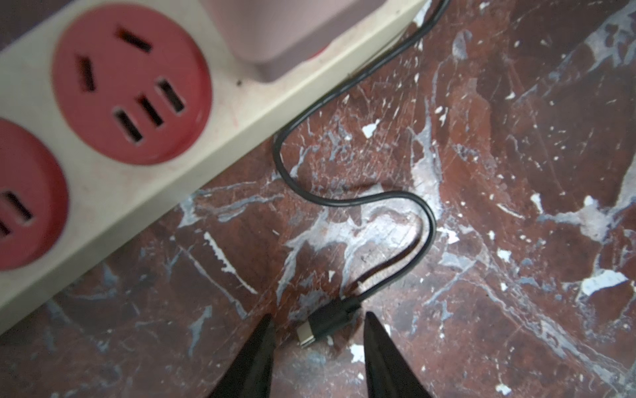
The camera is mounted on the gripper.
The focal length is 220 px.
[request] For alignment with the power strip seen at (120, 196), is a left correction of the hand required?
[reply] Yes
